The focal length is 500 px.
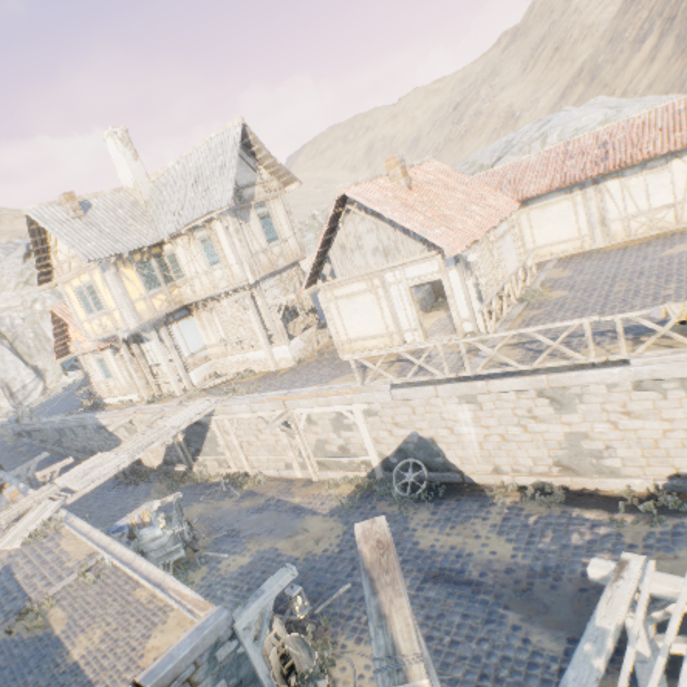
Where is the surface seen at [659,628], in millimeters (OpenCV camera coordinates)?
(5531, 5076, 9009)

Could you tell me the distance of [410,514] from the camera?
1432cm

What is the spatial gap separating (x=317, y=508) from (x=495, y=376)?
23.5 feet

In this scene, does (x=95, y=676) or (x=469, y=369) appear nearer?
(x=95, y=676)

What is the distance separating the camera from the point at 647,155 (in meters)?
20.4

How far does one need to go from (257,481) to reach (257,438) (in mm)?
1867

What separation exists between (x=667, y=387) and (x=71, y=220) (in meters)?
21.3

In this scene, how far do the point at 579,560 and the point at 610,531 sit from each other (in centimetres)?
117

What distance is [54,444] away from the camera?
29.5 metres

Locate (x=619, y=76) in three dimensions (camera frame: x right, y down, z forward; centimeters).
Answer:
(3042, -2956, 6245)

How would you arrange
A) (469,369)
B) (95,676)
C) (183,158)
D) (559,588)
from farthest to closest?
1. (183,158)
2. (469,369)
3. (559,588)
4. (95,676)

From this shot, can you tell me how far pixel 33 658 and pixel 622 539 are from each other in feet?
40.1

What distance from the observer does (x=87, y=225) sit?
20469 mm

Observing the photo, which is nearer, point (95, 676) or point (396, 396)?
point (95, 676)

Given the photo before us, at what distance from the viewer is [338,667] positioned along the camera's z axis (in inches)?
391

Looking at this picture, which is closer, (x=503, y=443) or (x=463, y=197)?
(x=503, y=443)

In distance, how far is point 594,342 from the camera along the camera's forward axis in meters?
13.5

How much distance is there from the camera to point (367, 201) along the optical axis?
1610cm

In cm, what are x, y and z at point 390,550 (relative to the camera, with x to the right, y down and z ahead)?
(32, 148, 347)

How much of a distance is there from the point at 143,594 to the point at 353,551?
6.23m

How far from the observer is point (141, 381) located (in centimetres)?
2381

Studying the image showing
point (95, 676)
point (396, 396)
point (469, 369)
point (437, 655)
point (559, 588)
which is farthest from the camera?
point (396, 396)

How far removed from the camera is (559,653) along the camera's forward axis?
9.02 metres
